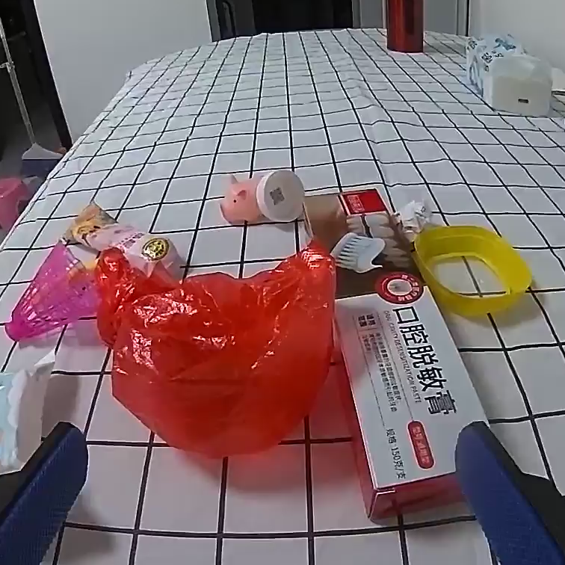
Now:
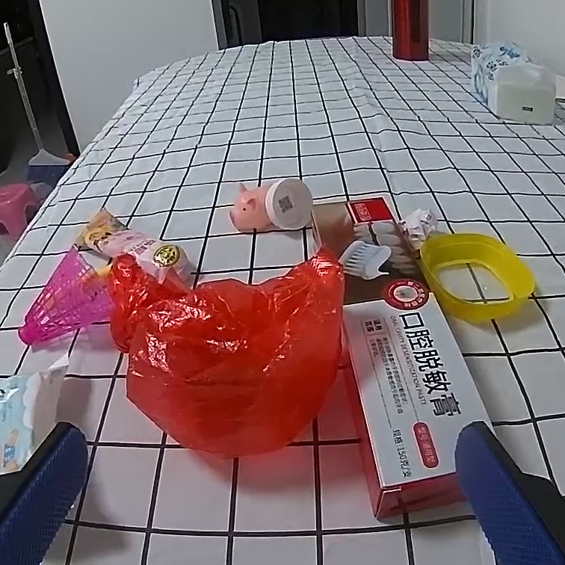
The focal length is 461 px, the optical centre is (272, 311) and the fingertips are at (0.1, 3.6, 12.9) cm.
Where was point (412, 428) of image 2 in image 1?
[406, 427]
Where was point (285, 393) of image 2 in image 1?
[273, 391]
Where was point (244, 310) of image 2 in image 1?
[232, 305]
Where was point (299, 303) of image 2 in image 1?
[288, 298]
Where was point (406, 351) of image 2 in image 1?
[400, 347]
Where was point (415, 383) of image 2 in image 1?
[409, 381]
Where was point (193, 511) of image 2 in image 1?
[182, 512]
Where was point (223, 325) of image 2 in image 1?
[210, 321]
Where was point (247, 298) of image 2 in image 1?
[235, 293]
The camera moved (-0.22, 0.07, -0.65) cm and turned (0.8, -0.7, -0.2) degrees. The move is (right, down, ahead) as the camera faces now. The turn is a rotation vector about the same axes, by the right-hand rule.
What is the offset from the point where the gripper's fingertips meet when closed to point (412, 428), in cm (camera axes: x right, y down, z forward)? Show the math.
Match in image 1: (406, 427)
Lens distortion: small
Corrected for the turn = (406, 427) rotated by (-0.8, 0.7, 0.2) degrees = (412, 435)
Parallax in y = 435 - 428 = 7 px, too small to triangulate
Estimated depth ~ 17.7 cm
Right of the camera ~ 5.7 cm
Down from the camera ~ 4.8 cm
Offset = (right, down, depth) - fingertips = (5.7, 4.8, 17.7) - (0.1, 3.6, 12.9) = (5.6, 1.2, 4.8) cm
Would closing now pinch that exact spot? no
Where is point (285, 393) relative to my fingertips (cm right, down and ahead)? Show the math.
Match in image 1: (273, 391)
Lens distortion: small
Corrected for the turn = (273, 391) rotated by (-0.8, 0.7, 0.2) degrees = (278, 398)
Parallax in x = 278 - 285 = -7 px, too small to triangulate
Estimated depth ~ 18.7 cm
Right of the camera = (x - centre x) * depth / focal length = (285 - 272) * 18.7 / 461 = 0.5 cm
Down from the camera = (y - centre y) * depth / focal length = (393 - 311) * 18.7 / 461 = 3.3 cm
Offset = (right, down, depth) - fingertips = (0.5, 3.3, 18.7) - (0.1, 3.6, 12.9) = (0.4, -0.3, 5.8) cm
Would closing now pinch that exact spot? no
